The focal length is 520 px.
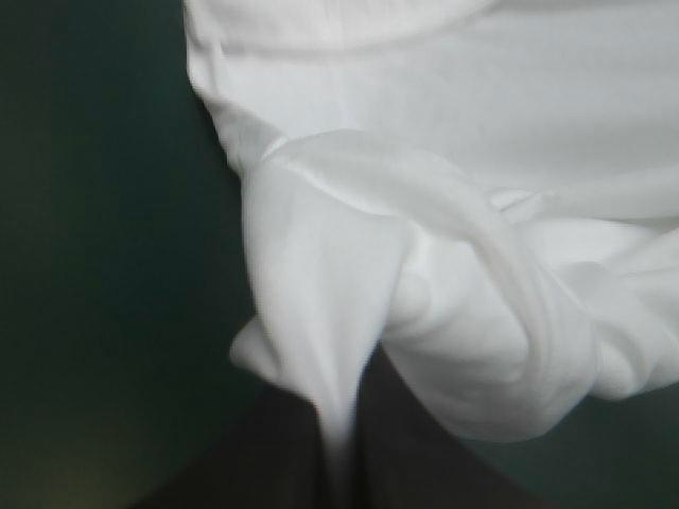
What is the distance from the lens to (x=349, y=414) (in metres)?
0.091

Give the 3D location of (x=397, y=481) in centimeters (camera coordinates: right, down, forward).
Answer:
(0.7, 3.0, 6.3)

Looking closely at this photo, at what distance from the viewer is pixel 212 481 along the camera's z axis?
0.063m

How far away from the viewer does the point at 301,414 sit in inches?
3.21

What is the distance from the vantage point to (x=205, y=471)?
66mm

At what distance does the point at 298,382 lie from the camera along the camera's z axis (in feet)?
0.299

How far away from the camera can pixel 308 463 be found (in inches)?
2.76

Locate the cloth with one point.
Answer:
(424,244)

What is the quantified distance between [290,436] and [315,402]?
0.011 meters

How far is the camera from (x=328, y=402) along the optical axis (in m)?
0.092

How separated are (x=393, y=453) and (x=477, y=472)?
1.1 centimetres

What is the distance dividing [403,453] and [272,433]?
1.9 centimetres

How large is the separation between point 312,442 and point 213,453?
1.4 cm

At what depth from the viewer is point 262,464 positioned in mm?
67

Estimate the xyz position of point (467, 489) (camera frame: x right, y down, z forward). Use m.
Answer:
(0.015, 0.031, 0.062)
